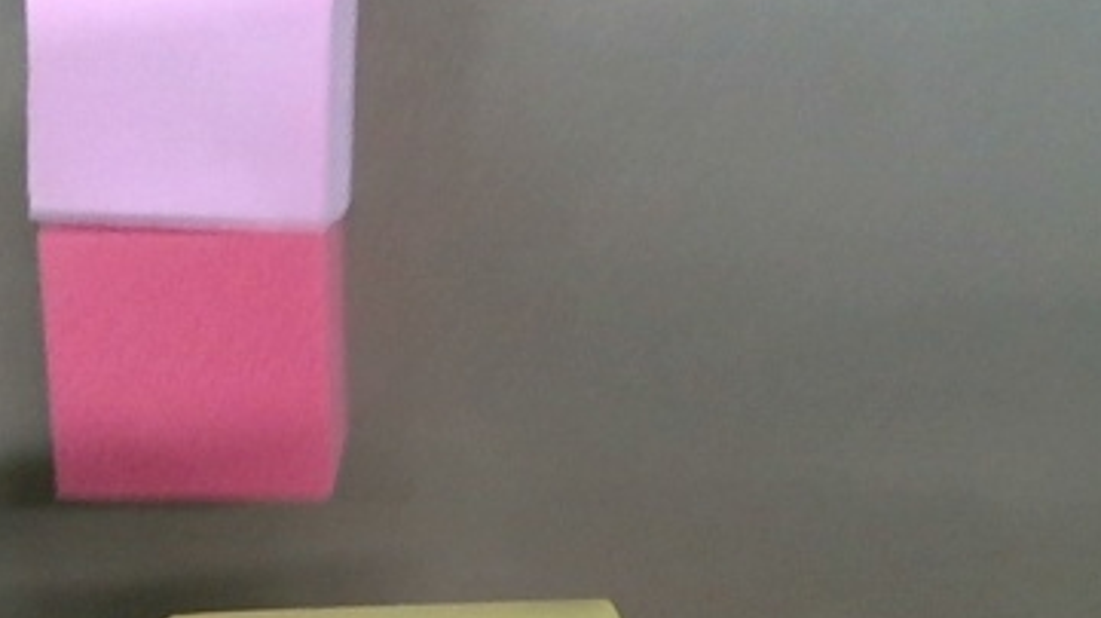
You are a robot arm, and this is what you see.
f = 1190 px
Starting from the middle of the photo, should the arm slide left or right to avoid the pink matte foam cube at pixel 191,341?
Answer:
right
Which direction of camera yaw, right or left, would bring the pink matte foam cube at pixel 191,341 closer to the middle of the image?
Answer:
left
